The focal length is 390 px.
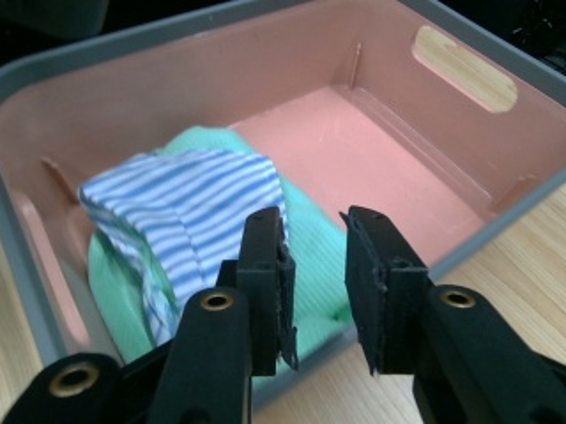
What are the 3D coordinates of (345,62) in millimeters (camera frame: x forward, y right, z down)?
(313, 51, -122)

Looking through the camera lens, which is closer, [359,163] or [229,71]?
[229,71]

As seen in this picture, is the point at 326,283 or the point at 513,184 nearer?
the point at 326,283

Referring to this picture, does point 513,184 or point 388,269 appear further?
point 513,184

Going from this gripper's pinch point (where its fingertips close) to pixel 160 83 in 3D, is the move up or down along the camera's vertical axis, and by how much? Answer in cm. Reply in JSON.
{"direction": "up", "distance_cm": 8.4}

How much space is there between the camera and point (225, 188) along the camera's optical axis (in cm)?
21.8

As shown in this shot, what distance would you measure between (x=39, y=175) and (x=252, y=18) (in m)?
0.158

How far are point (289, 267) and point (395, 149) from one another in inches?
9.07

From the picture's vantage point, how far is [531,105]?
0.731 ft

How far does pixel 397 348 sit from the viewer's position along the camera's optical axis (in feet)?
0.252

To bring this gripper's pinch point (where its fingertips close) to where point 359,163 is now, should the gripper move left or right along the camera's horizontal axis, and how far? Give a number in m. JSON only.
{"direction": "right", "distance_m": 0.047}

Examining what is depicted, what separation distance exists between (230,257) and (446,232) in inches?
5.59

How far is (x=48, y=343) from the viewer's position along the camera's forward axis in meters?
0.110

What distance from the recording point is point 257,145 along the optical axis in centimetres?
28.3

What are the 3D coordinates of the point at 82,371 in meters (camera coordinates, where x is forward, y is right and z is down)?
(0.060, -0.032, 0.025)

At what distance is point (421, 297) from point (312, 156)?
8.50 inches

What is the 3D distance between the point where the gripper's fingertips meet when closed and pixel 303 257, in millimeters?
92

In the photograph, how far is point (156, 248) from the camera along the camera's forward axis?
7.45 inches

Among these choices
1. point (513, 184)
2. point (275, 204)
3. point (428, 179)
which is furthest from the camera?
point (428, 179)

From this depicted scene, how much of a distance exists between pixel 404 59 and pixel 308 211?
14.9 centimetres

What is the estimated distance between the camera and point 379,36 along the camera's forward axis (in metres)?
0.287

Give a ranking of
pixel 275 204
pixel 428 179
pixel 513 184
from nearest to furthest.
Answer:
1. pixel 275 204
2. pixel 513 184
3. pixel 428 179

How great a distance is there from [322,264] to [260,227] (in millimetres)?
113

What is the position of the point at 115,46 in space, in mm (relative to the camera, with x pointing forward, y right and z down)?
(204, -89, -88)

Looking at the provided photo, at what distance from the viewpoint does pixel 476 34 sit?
0.765 feet

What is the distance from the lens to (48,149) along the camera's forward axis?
0.215m

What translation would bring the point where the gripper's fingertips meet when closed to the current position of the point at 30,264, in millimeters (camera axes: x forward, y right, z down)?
(14, -92, 11)
